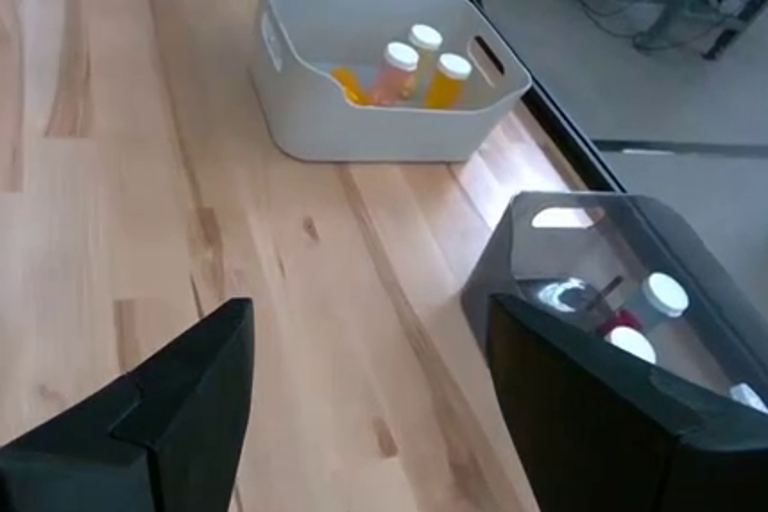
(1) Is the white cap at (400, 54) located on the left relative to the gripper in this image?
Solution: No.
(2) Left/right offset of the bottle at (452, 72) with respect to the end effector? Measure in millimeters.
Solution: The off-center distance of the bottle at (452, 72) from the gripper centerline is 85 millimeters to the right.
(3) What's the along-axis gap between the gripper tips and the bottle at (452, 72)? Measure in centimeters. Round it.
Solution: Depth-wise, along the approach, the bottle at (452, 72) lies in front of the fingers by 37 centimeters.
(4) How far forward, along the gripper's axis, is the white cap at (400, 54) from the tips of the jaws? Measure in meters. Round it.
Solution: Only counting the approach direction, the white cap at (400, 54) is forward of the fingertip plane by 0.37 meters.
